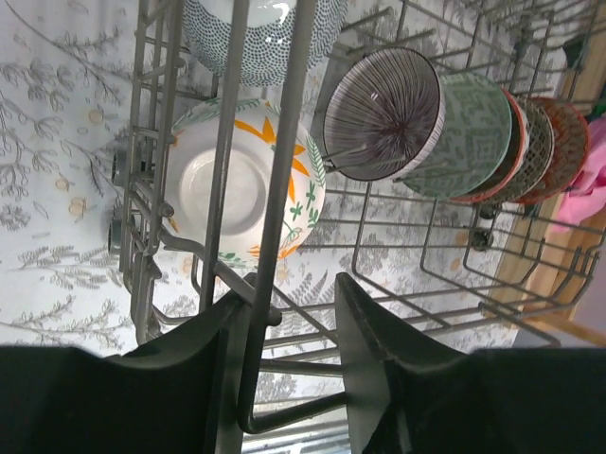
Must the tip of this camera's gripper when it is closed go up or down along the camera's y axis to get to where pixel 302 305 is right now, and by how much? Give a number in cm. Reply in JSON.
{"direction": "down", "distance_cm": 6.3}

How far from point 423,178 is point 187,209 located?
0.246 metres

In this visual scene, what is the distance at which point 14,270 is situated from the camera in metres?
0.261

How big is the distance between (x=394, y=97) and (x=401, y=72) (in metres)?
0.021

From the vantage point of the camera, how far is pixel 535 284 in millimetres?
690

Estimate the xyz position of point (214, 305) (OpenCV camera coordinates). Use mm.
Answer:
(-26, 21, 104)

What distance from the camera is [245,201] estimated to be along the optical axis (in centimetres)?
20.9

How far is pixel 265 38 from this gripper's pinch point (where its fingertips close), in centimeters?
13.5

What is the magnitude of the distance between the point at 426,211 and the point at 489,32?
9.32 inches

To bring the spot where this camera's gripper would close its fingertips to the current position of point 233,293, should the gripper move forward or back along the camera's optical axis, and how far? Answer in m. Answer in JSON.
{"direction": "back", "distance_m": 0.031}

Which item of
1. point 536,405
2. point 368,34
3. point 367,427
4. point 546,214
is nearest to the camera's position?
point 536,405

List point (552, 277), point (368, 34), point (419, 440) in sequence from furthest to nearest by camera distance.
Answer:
point (552, 277)
point (368, 34)
point (419, 440)

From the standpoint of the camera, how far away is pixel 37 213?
0.852 ft

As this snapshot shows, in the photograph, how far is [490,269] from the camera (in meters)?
0.599

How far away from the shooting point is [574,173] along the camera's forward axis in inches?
14.34

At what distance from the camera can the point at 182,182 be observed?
0.203 metres

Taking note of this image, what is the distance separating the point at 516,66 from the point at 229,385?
58.1 cm

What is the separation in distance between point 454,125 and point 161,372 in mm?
348

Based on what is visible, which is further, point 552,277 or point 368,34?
point 552,277

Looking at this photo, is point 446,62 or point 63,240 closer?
point 63,240

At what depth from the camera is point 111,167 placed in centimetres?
27.7

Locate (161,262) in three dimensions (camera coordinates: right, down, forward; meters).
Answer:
(-0.124, 0.026, 0.315)

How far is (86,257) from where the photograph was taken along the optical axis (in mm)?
284

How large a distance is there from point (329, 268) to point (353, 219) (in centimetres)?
6.1

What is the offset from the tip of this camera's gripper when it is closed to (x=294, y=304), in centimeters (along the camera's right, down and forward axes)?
(-0.8, 5.9, 24.4)

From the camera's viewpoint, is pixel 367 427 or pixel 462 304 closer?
pixel 367 427

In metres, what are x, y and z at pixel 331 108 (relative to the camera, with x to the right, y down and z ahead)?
(0.025, -0.116, 0.343)
